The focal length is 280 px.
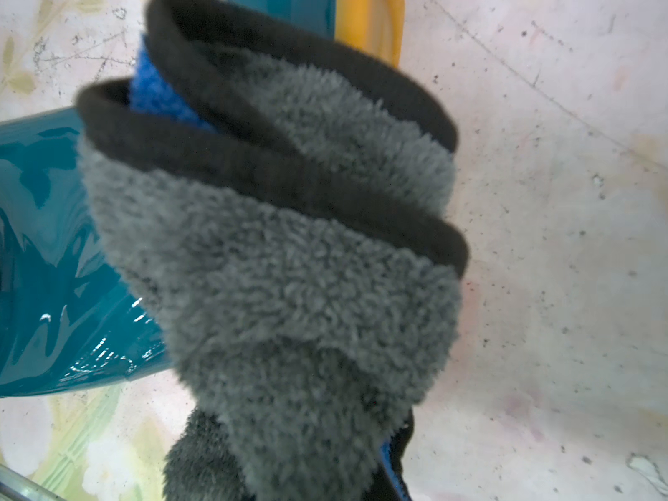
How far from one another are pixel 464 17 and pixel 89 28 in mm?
247

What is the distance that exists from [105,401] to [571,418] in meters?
0.266

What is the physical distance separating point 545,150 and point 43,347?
0.297 m

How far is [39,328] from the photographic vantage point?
160mm

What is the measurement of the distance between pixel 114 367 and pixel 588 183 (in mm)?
266

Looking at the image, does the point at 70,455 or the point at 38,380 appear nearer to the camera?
the point at 38,380

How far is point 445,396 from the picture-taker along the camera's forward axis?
145mm

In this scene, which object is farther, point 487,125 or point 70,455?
point 70,455

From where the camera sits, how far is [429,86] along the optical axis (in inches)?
5.81

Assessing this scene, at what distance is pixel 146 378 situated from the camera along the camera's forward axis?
174mm

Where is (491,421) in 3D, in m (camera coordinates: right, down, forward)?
(0.074, 0.076, 0.141)

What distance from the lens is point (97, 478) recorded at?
0.179 meters

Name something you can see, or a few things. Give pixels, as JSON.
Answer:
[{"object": "grey cloth", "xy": [284, 282]}]

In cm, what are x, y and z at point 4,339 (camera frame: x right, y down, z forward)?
(-21.0, 5.3, 16.3)

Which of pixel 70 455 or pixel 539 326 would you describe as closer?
pixel 539 326

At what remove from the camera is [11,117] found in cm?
19.8

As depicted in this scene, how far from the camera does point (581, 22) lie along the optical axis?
0.137 m

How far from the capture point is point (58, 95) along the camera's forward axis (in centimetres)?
19.1
